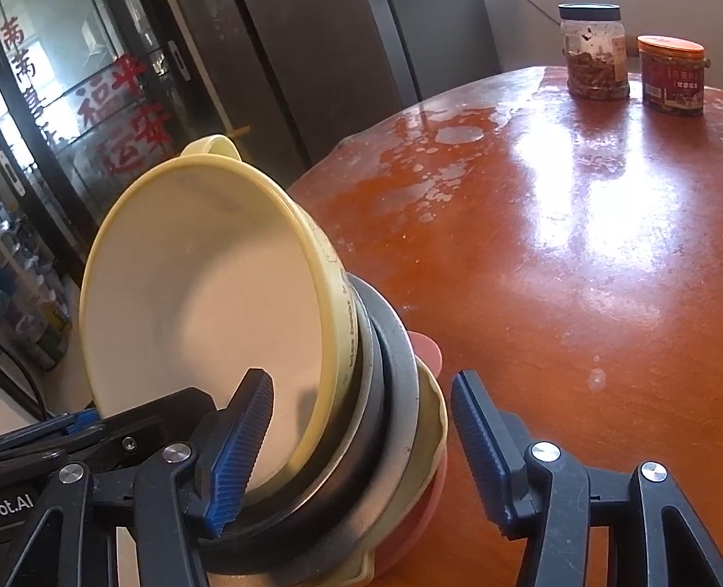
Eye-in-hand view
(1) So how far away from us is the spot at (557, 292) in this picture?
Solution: around 0.217 m
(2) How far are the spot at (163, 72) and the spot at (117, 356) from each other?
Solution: around 1.654 m
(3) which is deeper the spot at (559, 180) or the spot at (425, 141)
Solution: the spot at (425, 141)
